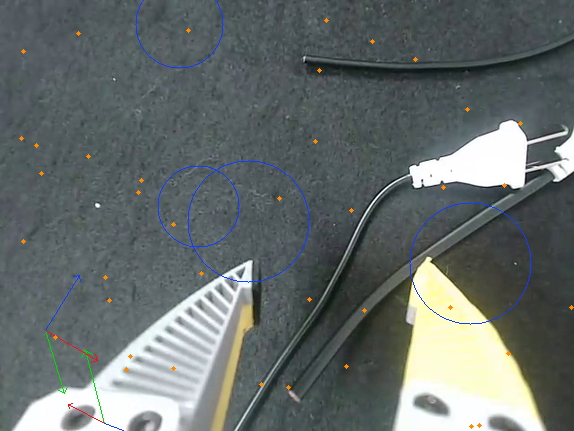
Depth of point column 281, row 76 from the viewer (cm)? Approximately 17.3 cm.
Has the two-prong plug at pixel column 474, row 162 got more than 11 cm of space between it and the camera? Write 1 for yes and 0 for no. 1
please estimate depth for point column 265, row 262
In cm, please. Approximately 16.4 cm.
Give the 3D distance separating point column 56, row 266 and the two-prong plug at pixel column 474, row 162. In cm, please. Approximately 17.0 cm.
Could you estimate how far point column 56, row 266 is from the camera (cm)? Approximately 17.1 cm.
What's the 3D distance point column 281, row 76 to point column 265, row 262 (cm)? Approximately 7.8 cm.
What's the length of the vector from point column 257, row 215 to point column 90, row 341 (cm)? Approximately 8.5 cm.
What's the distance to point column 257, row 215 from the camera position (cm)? Approximately 16.6 cm.
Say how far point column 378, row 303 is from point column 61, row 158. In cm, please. Approximately 14.5 cm.
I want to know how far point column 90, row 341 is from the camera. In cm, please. Approximately 16.6 cm.
